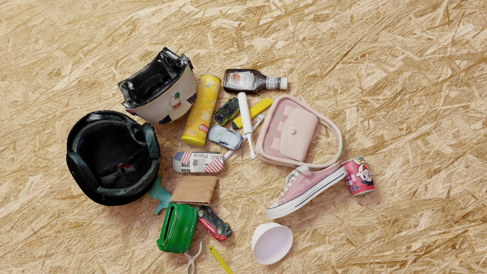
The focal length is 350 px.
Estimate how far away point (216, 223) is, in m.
0.942
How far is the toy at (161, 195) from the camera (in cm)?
102.3
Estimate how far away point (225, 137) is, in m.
1.012
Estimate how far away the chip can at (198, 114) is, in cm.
105.8
